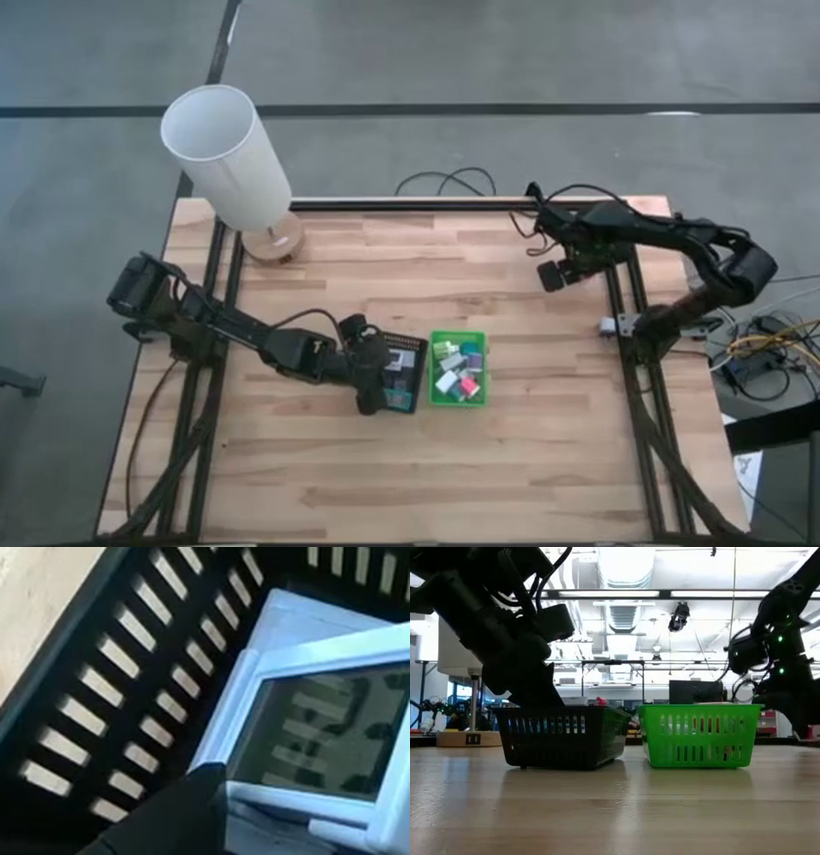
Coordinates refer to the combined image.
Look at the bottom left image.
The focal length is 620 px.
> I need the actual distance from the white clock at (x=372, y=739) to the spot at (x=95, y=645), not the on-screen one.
about 5.9cm
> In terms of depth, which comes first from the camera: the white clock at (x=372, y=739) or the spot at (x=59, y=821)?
the white clock at (x=372, y=739)
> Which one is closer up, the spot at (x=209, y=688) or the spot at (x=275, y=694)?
the spot at (x=275, y=694)
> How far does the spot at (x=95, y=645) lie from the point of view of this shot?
about 12.2cm
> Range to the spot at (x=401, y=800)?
about 7.8cm
